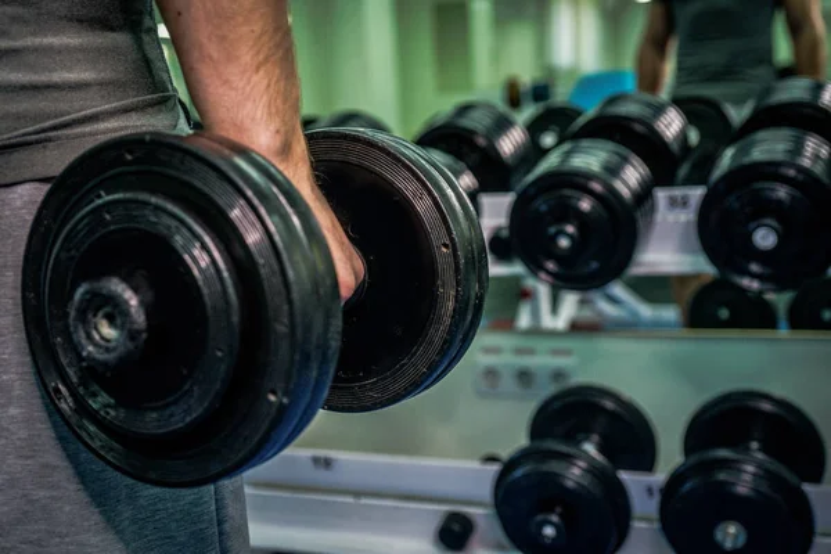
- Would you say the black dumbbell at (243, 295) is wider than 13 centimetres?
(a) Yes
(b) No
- (a)
